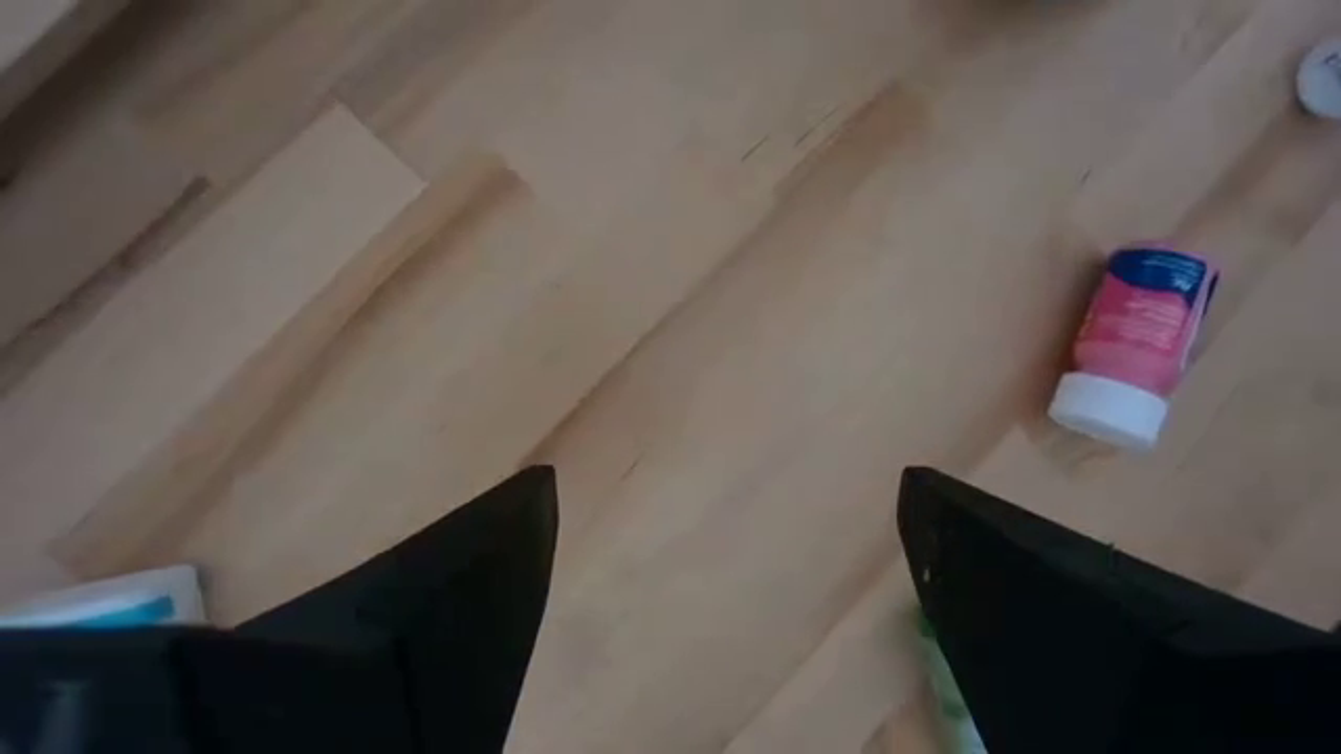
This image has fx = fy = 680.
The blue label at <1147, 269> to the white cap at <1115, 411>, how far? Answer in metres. about 0.057 m
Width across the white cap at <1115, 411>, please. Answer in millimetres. about 23 mm
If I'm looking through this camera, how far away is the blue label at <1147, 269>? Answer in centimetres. about 26.0 cm
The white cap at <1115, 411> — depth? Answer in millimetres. about 255 mm
